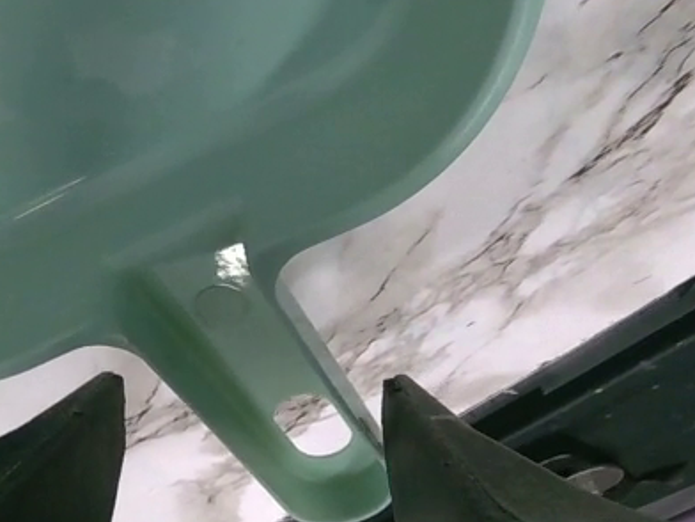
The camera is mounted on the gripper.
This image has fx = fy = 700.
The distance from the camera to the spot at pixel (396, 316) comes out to 7.4 inches.
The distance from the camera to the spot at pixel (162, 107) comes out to 4.9 inches.
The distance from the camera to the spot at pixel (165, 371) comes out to 4.7 inches.
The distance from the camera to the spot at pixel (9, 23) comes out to 4.2 inches.
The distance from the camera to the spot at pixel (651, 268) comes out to 7.7 inches.
